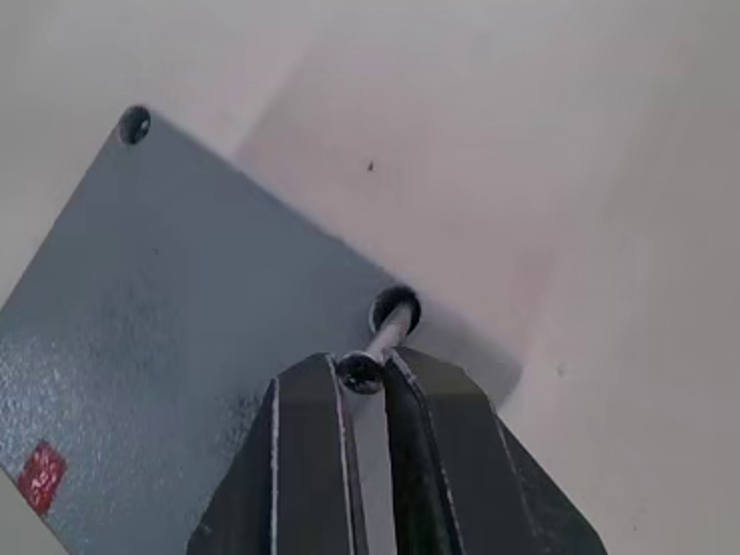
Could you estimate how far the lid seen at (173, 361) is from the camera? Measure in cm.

12.9 centimeters.

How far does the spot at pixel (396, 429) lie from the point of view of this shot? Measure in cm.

8.0 centimeters.

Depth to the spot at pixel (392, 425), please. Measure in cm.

8.2 centimeters.

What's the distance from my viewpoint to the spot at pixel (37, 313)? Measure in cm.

14.3 centimeters.

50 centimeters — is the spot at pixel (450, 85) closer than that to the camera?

Yes.

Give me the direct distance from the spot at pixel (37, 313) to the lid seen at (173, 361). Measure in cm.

3.4 centimeters.

